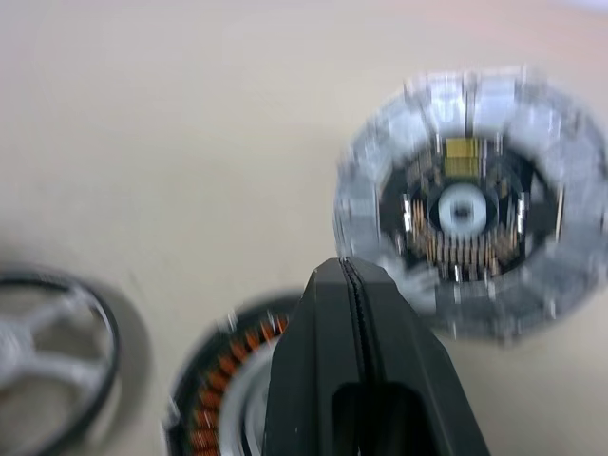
Between the surface at <86, 303> and the surface at <558, 244>, the one that comes first in depth is the surface at <558, 244>.
Between the surface at <523, 159> and the surface at <47, 282>, the one that comes first in depth is the surface at <523, 159>.
In camera coordinates, the surface at <141, 387> has a depth of 146 millimeters.
The distance between the camera and the surface at <376, 175> comes out to 139 millimeters.
